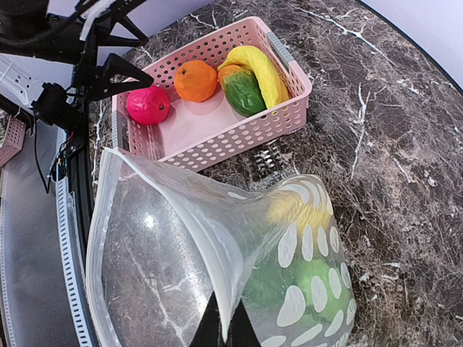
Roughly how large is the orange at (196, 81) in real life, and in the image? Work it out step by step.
Actual size ~ 7.2 cm
Endpoints: (173, 81), (216, 81)
Size in the image = 216 - 173 = 43 px
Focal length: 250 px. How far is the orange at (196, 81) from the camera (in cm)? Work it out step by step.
Distance = focal length * actual size / size in the image = 250 * 7.2 / 43 = 41.9 cm
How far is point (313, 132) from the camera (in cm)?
34.9
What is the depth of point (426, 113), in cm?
29.3
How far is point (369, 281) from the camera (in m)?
0.254
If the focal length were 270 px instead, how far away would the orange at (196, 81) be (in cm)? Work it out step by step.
Distance = focal length * actual size / size in the image = 270 * 7.2 / 43 = 45.2 cm
